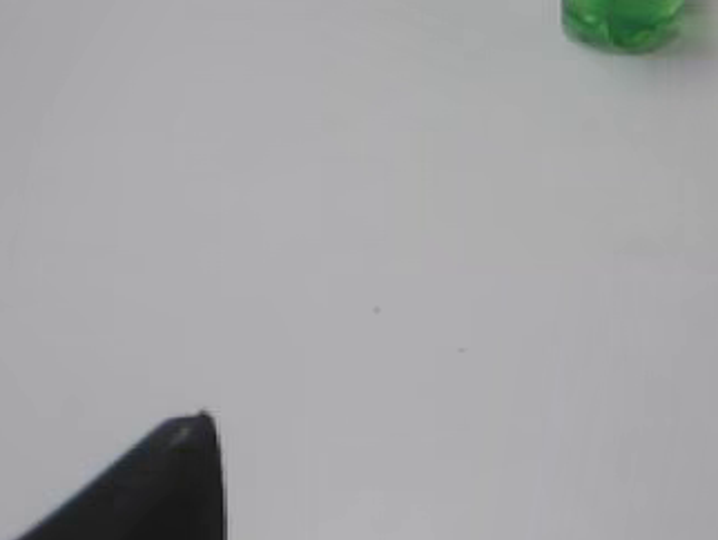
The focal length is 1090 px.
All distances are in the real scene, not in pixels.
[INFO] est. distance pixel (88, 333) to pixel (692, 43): 30.8 cm
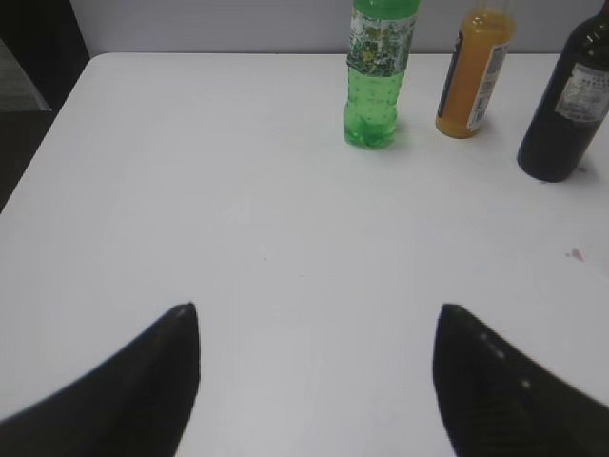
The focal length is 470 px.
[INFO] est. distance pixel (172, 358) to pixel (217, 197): 38.8 cm
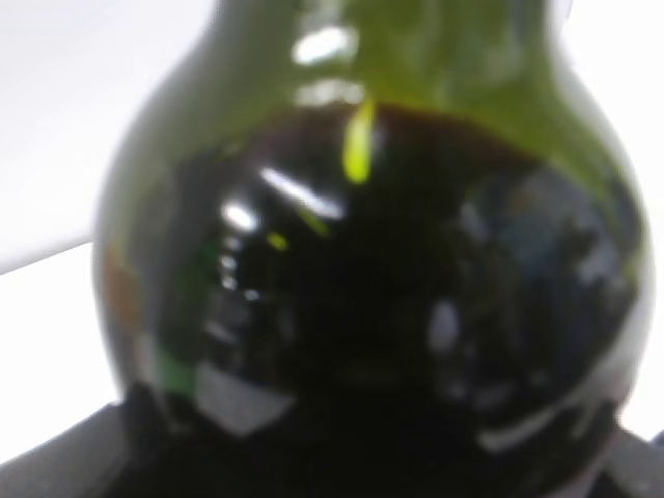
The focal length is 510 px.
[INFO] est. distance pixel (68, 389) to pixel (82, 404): 1.1 cm
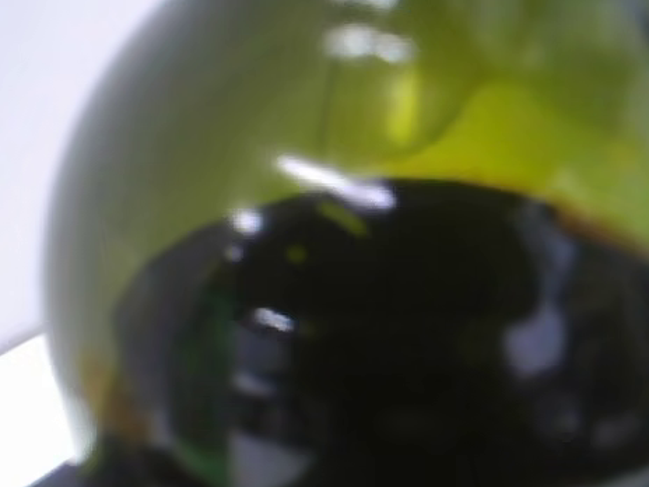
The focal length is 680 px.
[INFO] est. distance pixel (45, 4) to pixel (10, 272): 10.9 cm
